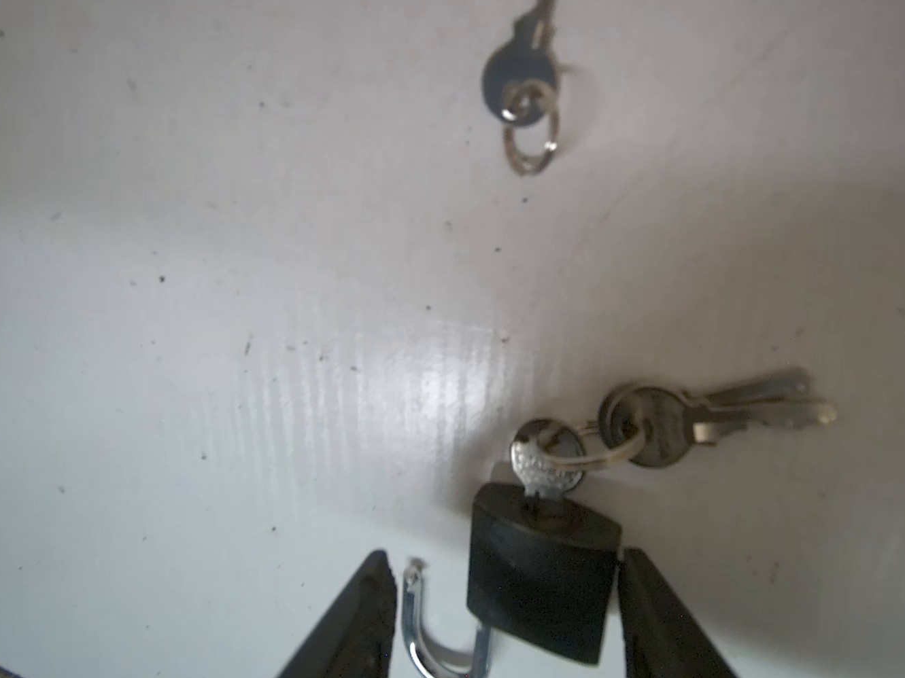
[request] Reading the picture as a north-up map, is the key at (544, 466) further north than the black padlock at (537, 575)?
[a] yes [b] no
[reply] [a] yes
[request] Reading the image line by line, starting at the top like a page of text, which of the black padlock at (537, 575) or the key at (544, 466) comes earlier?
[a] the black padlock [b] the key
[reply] [b] the key
